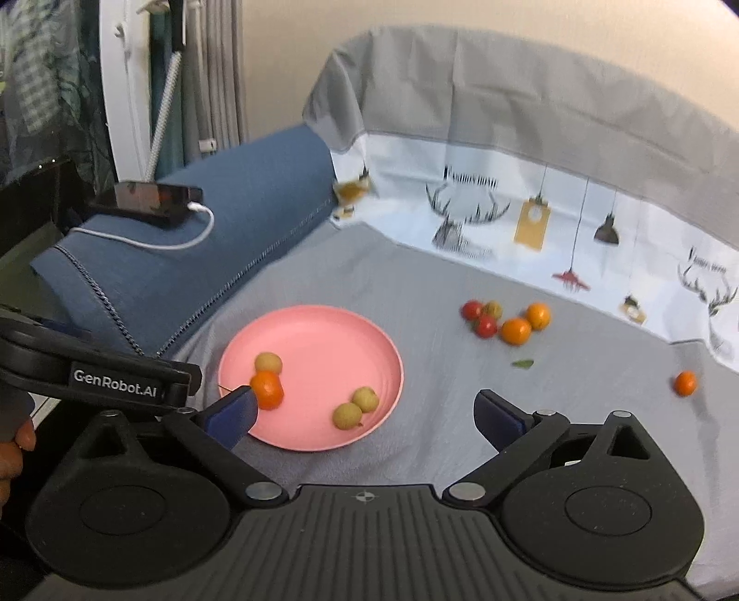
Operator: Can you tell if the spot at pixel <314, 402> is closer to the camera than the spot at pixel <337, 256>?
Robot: yes
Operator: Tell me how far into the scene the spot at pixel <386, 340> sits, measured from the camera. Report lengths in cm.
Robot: 39.8
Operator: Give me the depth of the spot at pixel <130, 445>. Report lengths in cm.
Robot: 6.4
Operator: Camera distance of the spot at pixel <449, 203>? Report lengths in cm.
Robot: 68.5
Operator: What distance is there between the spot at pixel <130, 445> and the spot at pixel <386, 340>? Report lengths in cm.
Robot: 34.3
